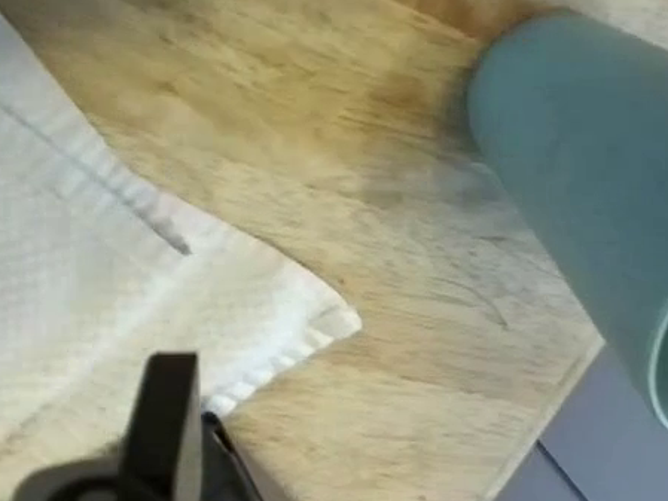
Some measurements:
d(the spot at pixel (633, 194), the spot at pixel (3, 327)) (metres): 0.192
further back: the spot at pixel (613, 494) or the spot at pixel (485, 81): spot at pixel (613, 494)
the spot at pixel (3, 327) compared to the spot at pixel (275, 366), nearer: spot at pixel (3, 327)
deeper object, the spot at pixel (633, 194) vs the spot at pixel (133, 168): spot at pixel (133, 168)
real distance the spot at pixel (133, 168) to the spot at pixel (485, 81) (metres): 0.117
